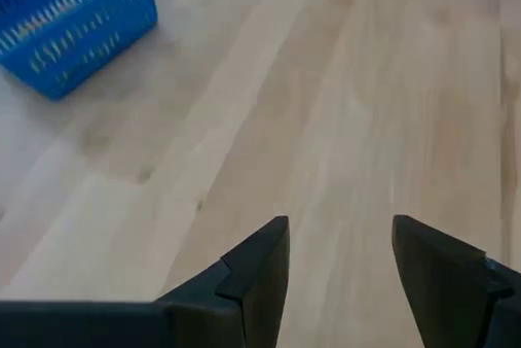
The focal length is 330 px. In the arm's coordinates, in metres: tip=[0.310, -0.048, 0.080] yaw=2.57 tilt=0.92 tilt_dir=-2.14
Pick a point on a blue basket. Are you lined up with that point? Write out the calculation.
Blue basket: at (53, 31)
Spot straight below the gripper: (328, 299)
Gap right in the image ≈ -0.200 m
Gap up in the image ≈ 0.179 m
Image right, in the arm's axes = (cos(yaw), sin(yaw)) = (cos(2.57), sin(2.57)) = (-0.841, 0.541)
Image up, in the arm's axes = (-sin(yaw), cos(yaw)) = (-0.541, -0.841)
Move = gap right × image right + gap up × image up = -0.200 × (-0.841, 0.541) + 0.179 × (-0.541, -0.841) = (0.071, -0.259) m
Goal = tip + move = (0.310, -0.048) + (0.071, -0.259) = (0.381, -0.307) m
Length of the move = √(0.071² + (-0.259)²) = 0.269 m
Lined up (within 0.02 m)? 0.269 ≥ 0.02, so no
